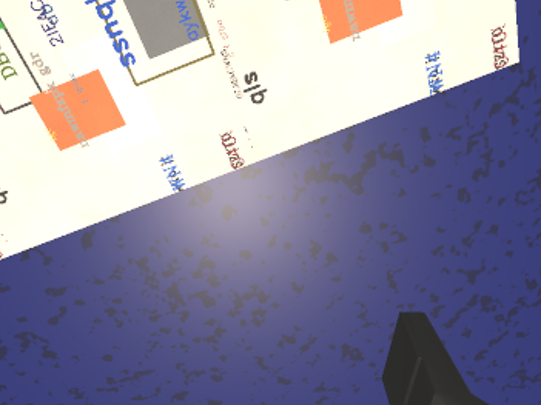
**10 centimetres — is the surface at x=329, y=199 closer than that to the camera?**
No

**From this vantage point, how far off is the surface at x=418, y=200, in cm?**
27.7 centimetres

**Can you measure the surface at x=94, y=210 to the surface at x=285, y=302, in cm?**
12.2 centimetres

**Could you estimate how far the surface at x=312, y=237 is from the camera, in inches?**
10.9 inches

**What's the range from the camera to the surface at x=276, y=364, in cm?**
31.7 centimetres

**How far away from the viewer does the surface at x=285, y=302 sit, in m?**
0.295 metres

